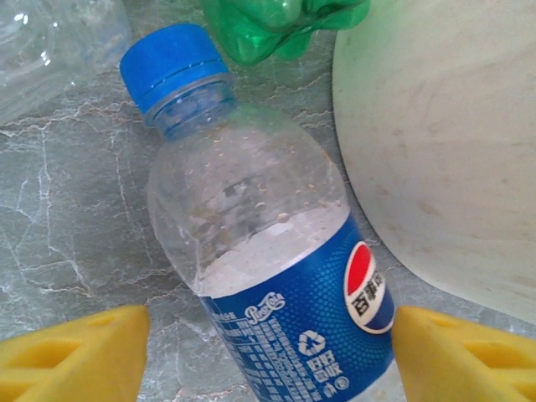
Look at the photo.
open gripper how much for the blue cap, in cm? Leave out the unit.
1.6

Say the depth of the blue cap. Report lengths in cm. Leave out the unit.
8.9

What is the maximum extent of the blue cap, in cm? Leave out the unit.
2.7

